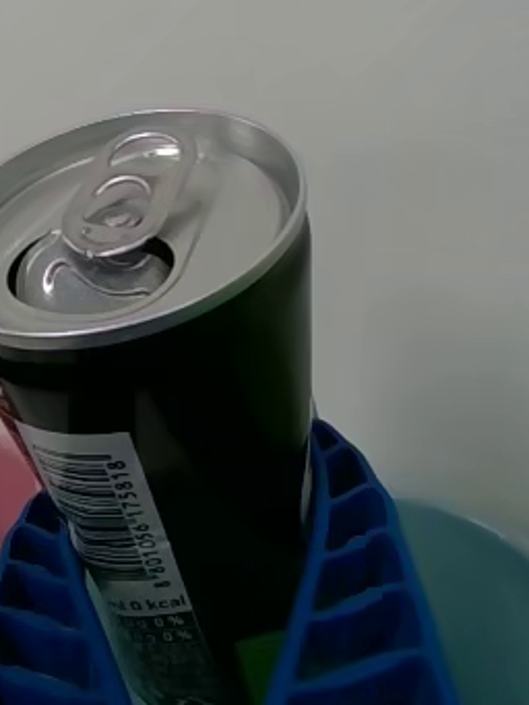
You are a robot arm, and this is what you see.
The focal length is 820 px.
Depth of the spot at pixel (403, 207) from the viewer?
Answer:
Around 204 mm.
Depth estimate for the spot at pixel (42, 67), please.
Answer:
Around 228 mm.
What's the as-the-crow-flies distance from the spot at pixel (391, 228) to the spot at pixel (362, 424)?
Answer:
Around 67 mm.
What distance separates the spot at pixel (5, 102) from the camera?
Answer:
Around 242 mm.
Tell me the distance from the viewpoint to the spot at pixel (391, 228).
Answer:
Around 209 mm.
